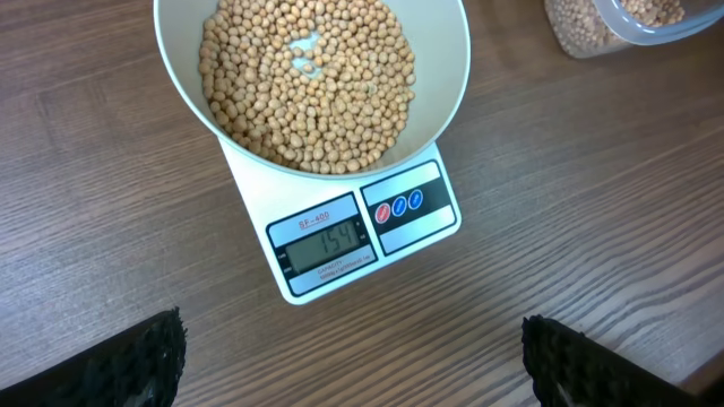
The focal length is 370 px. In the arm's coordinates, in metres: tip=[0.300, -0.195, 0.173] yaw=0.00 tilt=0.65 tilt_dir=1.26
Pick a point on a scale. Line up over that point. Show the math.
Scale: at (337, 227)
Going straight down, the gripper lands at: (307, 287)
Gap right in the picture ~ 0.020 m
Gap up in the picture ~ 0.042 m
Picture right, in the arm's axes = (cos(yaw), sin(yaw)) = (cos(0.00), sin(0.00)) = (1.000, 0.000)
Picture up, in the arm's axes = (-sin(yaw), cos(yaw)) = (0.000, 1.000)
Move = gap right * picture right + gap up * picture up = 0.020 * (1.000, 0.000) + 0.042 * (0.000, 1.000) = (0.020, 0.042) m
Target = tip + move = (0.300, -0.195) + (0.020, 0.042) = (0.320, -0.153) m
Distance to move = sqrt(0.020**2 + 0.042**2) = 0.047 m
Lined up to begin with (within 0.02 m)? 0.047 >= 0.02, so no
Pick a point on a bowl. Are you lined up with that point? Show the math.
Bowl: at (433, 18)
Going straight down, the gripper lands at: (307, 287)
Gap right in the picture ~ 0.067 m
Gap up in the picture ~ 0.171 m
Picture right, in the arm's axes = (cos(yaw), sin(yaw)) = (cos(0.00), sin(0.00)) = (1.000, 0.000)
Picture up, in the arm's axes = (-sin(yaw), cos(yaw)) = (0.000, 1.000)
Move = gap right * picture right + gap up * picture up = 0.067 * (1.000, 0.000) + 0.171 * (0.000, 1.000) = (0.067, 0.171) m
Target = tip + move = (0.300, -0.195) + (0.067, 0.171) = (0.367, -0.024) m
Distance to move = sqrt(0.067**2 + 0.171**2) = 0.184 m
Lined up (within 0.02 m)? 0.184 >= 0.02, so no
